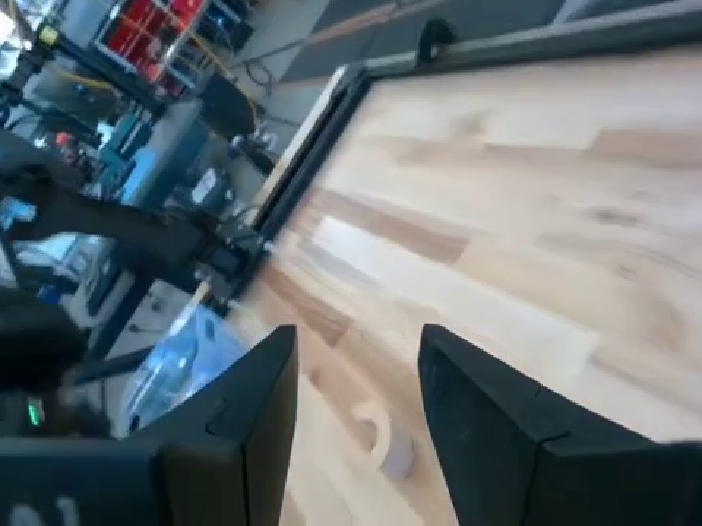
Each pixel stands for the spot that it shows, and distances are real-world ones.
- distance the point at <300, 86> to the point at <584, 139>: 386.5 centimeters
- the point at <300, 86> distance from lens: 396.9 centimeters
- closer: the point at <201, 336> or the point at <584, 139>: the point at <584, 139>
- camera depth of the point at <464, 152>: 51.3 centimeters
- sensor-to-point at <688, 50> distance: 37.7 centimeters
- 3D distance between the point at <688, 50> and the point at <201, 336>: 54.3 centimeters
